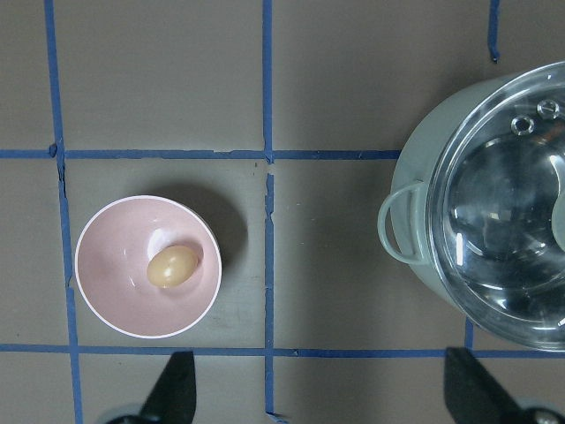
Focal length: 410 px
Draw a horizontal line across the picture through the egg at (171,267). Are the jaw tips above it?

no

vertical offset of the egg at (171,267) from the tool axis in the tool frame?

down by 3 cm

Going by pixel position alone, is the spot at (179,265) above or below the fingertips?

above

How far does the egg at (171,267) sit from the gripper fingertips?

~32 cm

